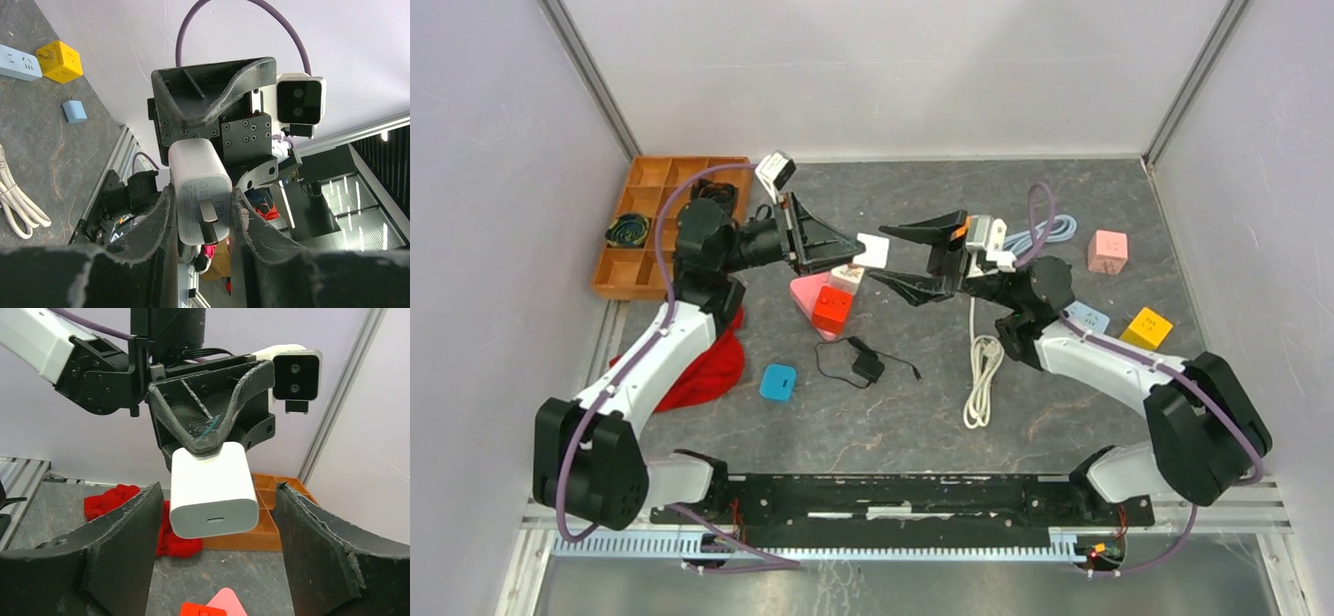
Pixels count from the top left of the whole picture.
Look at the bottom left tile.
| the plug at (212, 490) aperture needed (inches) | 1.6 |
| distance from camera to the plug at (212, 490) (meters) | 0.135 |
